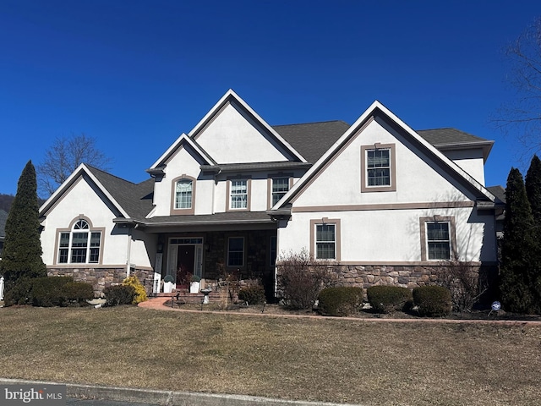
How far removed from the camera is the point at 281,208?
1867cm

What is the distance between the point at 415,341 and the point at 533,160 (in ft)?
26.7

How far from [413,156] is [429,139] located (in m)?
4.34

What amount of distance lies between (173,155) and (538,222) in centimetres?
1530

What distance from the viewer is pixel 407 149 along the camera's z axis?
17844mm

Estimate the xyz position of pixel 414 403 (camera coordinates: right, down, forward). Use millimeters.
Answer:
(2264, 3141, 7562)

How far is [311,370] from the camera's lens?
30.4ft

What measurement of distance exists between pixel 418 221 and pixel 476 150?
564 cm

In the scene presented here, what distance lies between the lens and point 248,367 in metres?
9.55

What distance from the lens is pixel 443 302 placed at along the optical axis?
14.3 metres

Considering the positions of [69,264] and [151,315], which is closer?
[151,315]

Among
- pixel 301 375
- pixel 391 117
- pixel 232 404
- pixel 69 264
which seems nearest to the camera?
pixel 232 404

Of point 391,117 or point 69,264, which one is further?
point 69,264

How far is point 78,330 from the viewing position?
13.5 meters

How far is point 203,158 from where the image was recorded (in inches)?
873

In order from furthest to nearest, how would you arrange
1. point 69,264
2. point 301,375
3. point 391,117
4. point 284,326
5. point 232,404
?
point 69,264 → point 391,117 → point 284,326 → point 301,375 → point 232,404

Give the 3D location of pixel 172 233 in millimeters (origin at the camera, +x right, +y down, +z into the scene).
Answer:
(-4602, 1454, 22688)

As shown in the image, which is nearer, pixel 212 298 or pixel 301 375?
pixel 301 375

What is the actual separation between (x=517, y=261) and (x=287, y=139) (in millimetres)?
12755

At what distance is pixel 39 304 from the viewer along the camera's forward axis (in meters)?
18.4

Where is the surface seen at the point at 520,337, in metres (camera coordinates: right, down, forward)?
(5.85, 3.16, 11.28)

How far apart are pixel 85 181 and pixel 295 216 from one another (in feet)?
33.5

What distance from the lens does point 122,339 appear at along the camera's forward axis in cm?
1216
